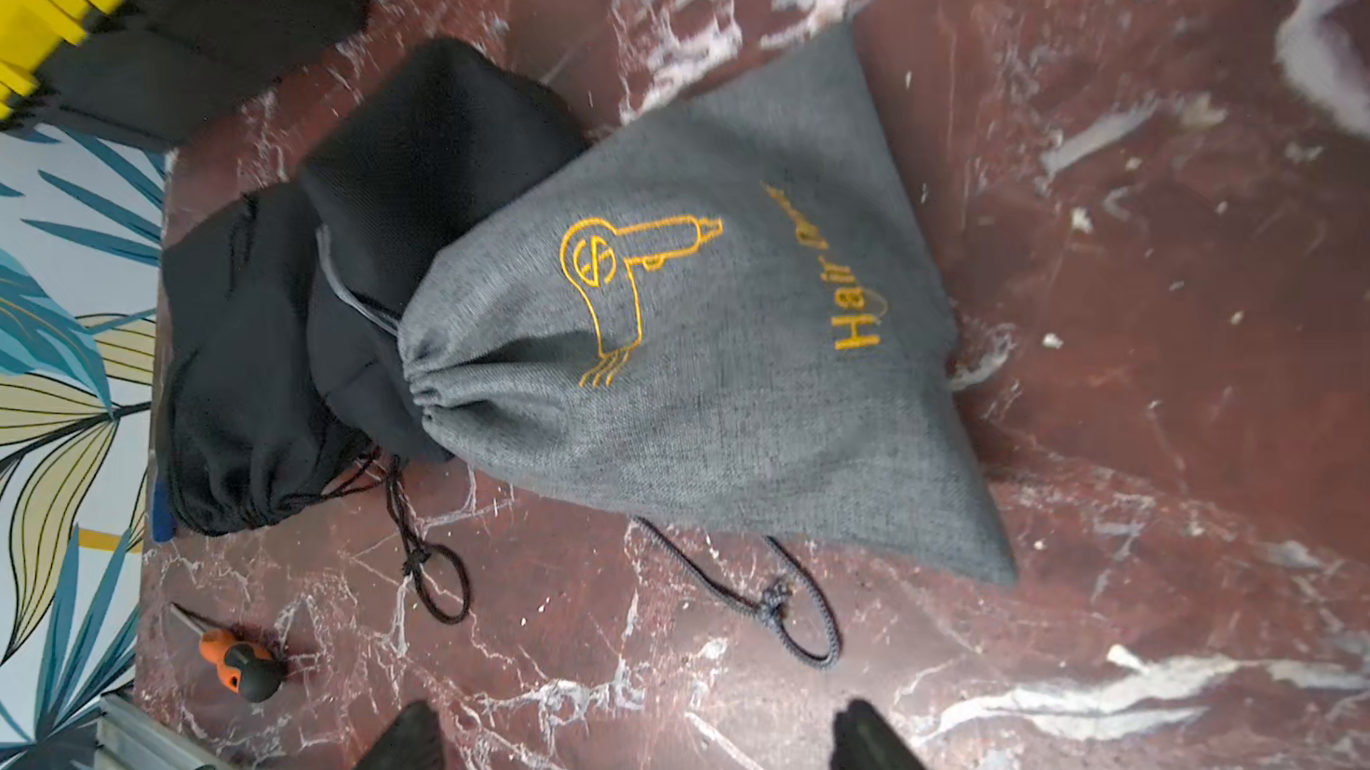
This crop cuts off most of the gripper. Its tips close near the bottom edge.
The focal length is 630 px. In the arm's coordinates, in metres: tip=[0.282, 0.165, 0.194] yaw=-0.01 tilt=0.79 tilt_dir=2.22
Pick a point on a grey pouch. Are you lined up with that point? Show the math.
Grey pouch: at (703, 329)
Where the gripper would land if lowered straight down: (878, 569)
Gap right in the image ≈ -0.037 m
Gap up in the image ≈ 0.080 m
Image right, in the arm's axes = (cos(yaw), sin(yaw)) = (cos(-0.01), sin(-0.01)) = (1.000, -0.010)
Image up, in the arm's axes = (-sin(yaw), cos(yaw)) = (0.010, 1.000)
Move = gap right * image right + gap up * image up = -0.037 * (1.000, -0.010) + 0.080 * (0.010, 1.000) = (-0.036, 0.080) m
Target = tip + move = (0.282, 0.165) + (-0.036, 0.080) = (0.246, 0.245) m
Distance to move = sqrt((-0.036)^2 + 0.080^2) = 0.088 m
Lined up (within 0.02 m)? 0.088 >= 0.02, so no
